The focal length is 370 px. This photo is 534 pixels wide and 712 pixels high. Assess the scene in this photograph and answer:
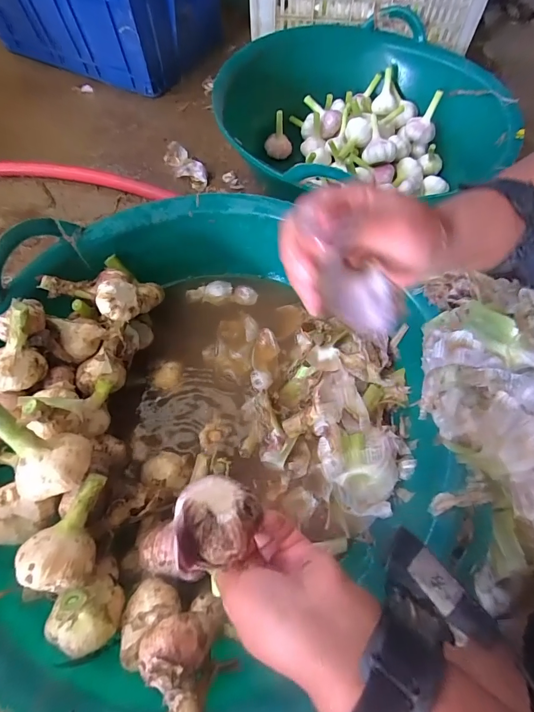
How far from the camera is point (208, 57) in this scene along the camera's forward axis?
98.0 cm

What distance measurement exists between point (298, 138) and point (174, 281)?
19.24 inches

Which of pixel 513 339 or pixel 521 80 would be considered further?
pixel 521 80

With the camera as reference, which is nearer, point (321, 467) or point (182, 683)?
point (182, 683)

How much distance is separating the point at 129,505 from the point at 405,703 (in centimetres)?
29.7

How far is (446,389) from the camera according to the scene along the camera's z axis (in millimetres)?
399

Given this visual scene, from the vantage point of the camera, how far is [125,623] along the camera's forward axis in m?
0.36

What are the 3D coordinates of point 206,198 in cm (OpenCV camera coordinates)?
(-8.6, -22.9, 52.3)

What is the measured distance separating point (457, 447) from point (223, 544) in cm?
23.5

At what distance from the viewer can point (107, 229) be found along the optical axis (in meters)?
0.51

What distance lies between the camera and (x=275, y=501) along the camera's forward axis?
0.46m

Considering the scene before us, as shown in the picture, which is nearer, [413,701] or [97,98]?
[413,701]

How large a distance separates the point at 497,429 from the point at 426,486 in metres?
0.10

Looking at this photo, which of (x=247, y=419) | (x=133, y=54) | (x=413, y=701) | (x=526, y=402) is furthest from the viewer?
(x=133, y=54)

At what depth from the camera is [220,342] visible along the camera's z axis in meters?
0.55

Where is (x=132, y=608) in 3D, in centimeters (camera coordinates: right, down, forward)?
(-11.6, 21.8, 36.2)

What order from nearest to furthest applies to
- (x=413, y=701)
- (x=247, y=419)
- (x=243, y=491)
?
(x=413, y=701)
(x=243, y=491)
(x=247, y=419)

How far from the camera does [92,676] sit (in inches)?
13.38

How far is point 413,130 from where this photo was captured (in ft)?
2.42

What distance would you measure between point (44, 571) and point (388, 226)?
37.2 centimetres

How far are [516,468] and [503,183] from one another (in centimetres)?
23.6

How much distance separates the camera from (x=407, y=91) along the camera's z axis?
2.541 ft

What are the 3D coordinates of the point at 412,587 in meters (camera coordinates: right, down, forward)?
(0.089, 0.139, 0.241)
